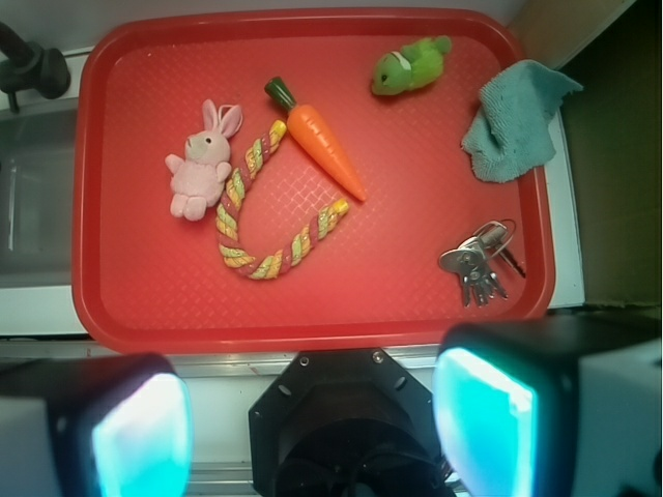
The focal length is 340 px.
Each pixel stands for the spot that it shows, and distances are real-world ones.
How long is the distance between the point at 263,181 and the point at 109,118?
160 millimetres

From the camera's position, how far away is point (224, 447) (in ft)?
0.937

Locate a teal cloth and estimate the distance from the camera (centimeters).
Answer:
(513, 118), 27.8 centimeters

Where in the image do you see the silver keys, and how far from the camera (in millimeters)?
(479, 264), 287 millimeters

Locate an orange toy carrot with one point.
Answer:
[323, 148]

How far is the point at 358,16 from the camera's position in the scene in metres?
0.303

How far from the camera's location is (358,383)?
26.4 cm

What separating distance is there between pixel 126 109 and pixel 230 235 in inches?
6.26

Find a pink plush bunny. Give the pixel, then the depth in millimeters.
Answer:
[199, 162], 275 millimeters

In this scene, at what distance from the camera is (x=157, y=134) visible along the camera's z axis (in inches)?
12.00

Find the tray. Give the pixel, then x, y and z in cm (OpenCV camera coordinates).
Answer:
[156, 300], at (-13.6, 4.1, 29.1)

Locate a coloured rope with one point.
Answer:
[229,221]

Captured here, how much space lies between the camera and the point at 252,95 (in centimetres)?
30.7

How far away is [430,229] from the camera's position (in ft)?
0.967

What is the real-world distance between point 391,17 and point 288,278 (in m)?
0.257

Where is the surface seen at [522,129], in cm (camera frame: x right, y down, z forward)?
(17.9, -10.6, 28.3)

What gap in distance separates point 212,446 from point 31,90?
39.7 cm

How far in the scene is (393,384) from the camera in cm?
26.8

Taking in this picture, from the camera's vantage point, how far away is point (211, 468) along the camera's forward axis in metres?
0.283

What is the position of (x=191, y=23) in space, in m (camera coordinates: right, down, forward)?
(-0.115, -0.214, 0.302)
